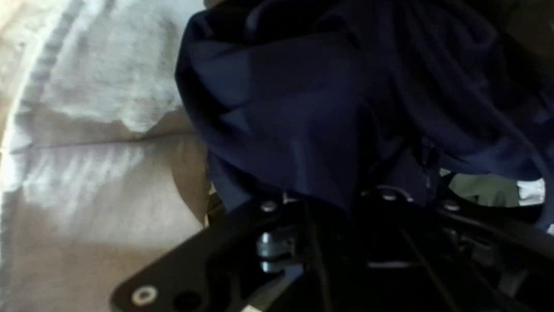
Give me the direct distance from pixel column 434, row 65 to the dark cloth at column 316, row 93.
Answer:
0.045 metres
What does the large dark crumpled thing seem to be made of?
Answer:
Soft fabric
Pixel column 238, row 274 from pixel column 273, row 214, distance?
Answer:
0.021 metres
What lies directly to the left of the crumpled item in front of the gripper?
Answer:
A pale, light-coloured surface that looks like fabric lies to its left.
pixel column 238, row 274 further from lens than pixel column 434, row 65
Answer:
no
distance from camera to the dark cloth at column 316, row 93?
Answer:
0.130 metres
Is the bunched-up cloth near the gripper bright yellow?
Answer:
No, it's dark navy blue.
